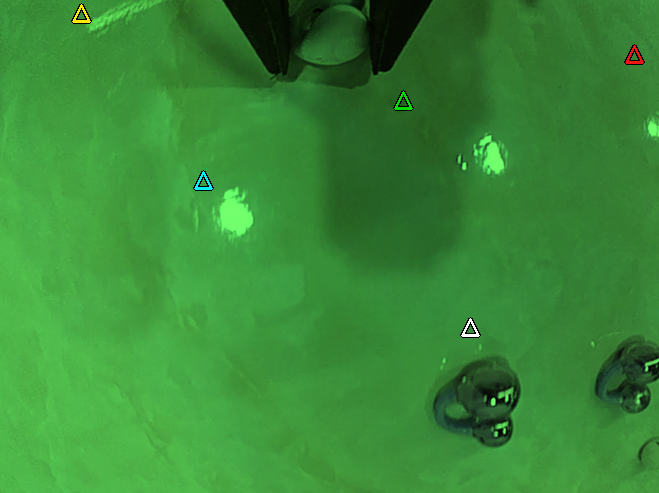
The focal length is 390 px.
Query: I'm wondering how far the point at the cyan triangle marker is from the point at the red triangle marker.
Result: 15.7 centimeters.
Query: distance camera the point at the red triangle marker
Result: 10.1 centimeters.
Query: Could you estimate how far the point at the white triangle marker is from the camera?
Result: 10.8 centimeters.
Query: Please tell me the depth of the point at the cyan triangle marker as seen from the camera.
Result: 10.0 centimeters.
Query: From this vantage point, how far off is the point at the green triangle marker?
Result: 10.0 centimeters.
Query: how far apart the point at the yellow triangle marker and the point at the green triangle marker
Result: 10.6 centimeters.
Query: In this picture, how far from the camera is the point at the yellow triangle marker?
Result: 9.1 centimeters.
